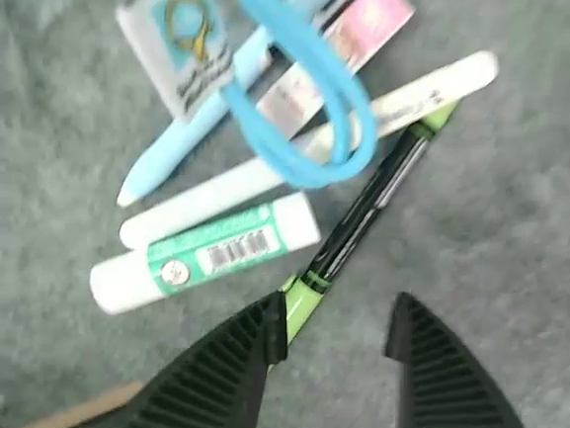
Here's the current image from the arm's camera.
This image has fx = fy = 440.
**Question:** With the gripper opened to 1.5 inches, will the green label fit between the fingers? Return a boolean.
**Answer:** true

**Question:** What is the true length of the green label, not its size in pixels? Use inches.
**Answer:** around 1.9 inches

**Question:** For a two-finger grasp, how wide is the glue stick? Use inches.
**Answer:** around 0.8 inches

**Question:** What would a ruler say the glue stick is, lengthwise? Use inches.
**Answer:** around 3.3 inches

